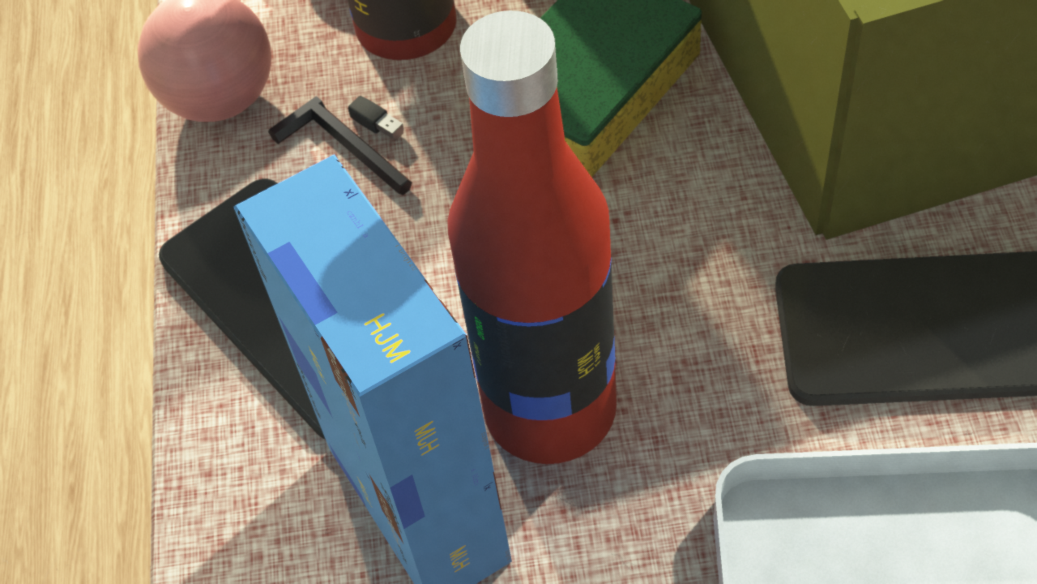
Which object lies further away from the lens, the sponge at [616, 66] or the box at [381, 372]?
sponge
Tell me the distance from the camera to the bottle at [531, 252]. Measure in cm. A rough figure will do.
51
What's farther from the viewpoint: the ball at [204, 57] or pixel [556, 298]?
ball at [204, 57]
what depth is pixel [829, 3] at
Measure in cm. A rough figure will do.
59
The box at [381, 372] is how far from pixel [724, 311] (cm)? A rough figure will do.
26
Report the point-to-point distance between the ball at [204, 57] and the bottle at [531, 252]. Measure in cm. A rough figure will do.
27
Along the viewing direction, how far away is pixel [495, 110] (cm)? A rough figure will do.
46
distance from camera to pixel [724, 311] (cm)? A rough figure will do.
67
